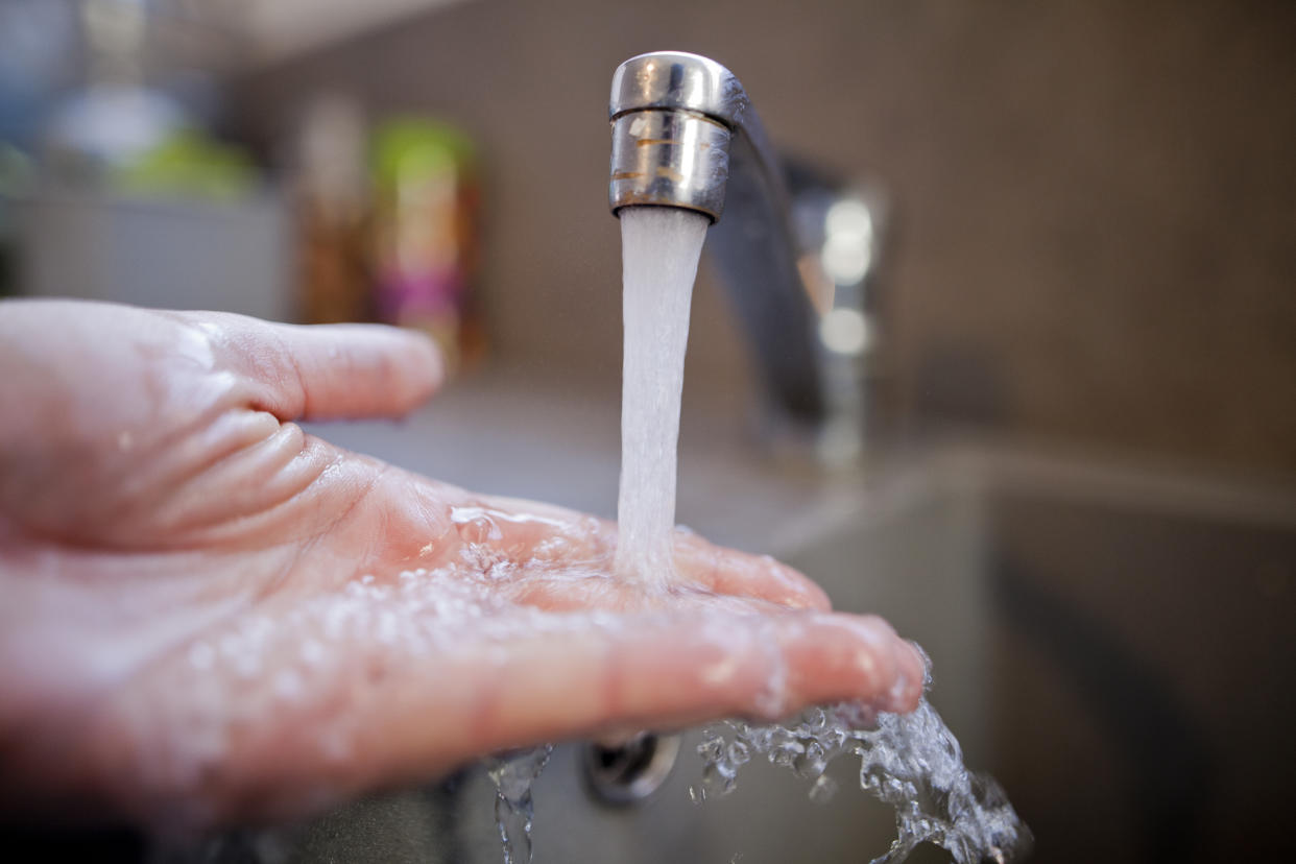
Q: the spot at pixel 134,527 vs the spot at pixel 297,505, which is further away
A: The spot at pixel 297,505.
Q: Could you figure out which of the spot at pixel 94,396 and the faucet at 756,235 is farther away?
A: The faucet at 756,235.
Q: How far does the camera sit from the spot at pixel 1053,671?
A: 36.2 centimeters.
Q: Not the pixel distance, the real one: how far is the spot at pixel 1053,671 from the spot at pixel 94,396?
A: 34.1 centimeters.
